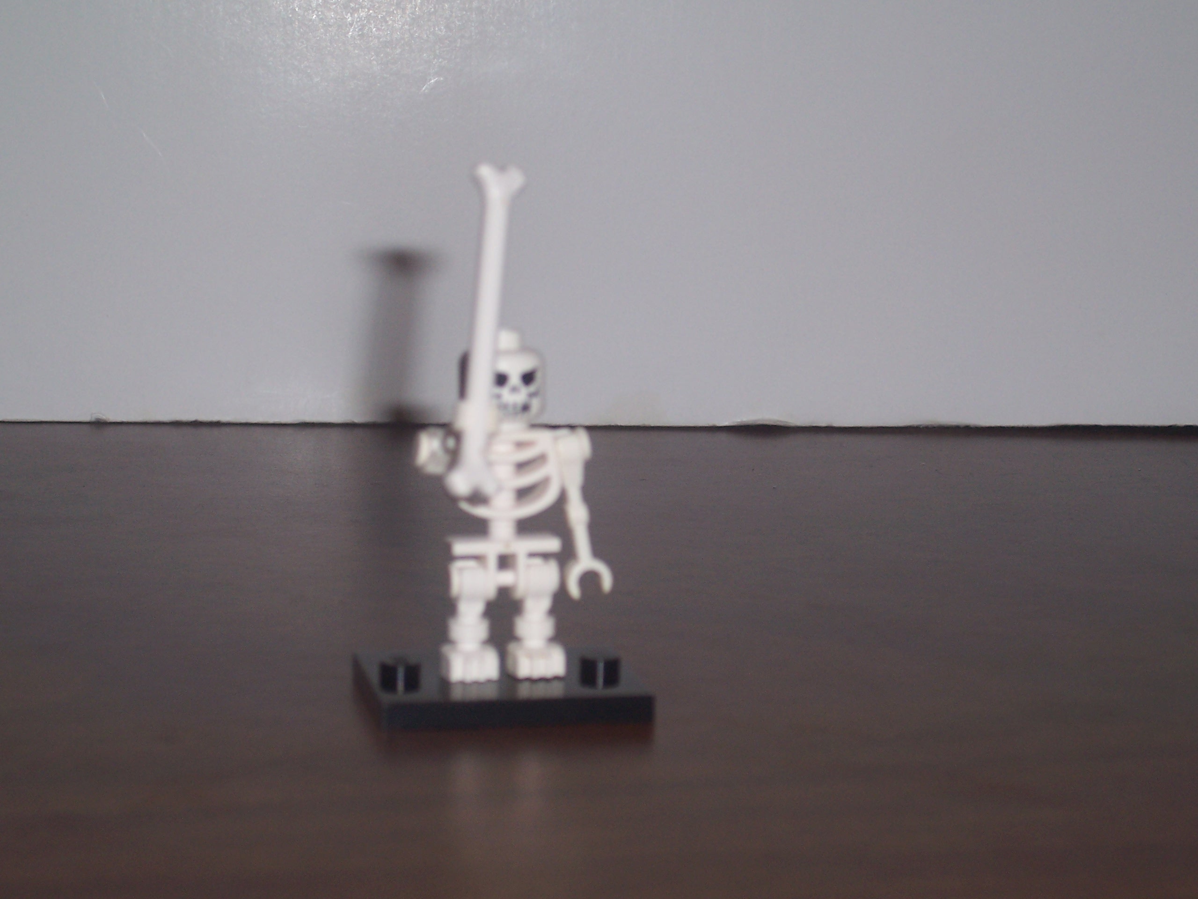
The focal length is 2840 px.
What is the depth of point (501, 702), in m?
0.34
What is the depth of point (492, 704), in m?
0.34
